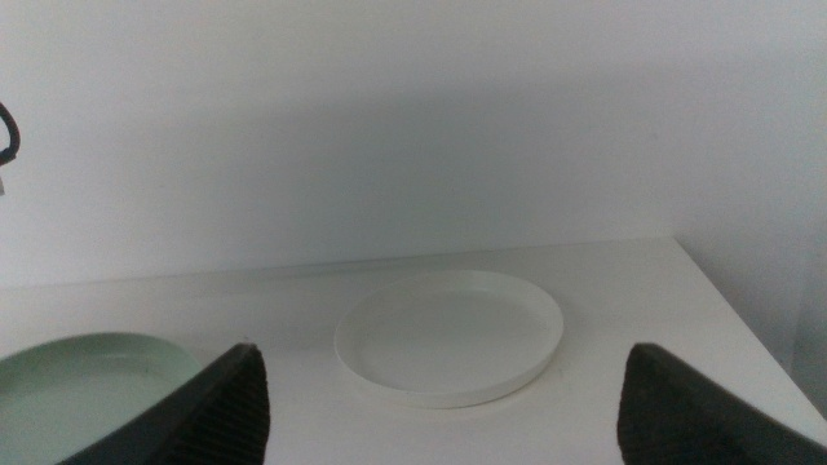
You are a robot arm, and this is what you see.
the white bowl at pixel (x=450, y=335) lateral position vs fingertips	2.5 cm right.
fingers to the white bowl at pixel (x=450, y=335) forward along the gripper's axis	32.8 cm.
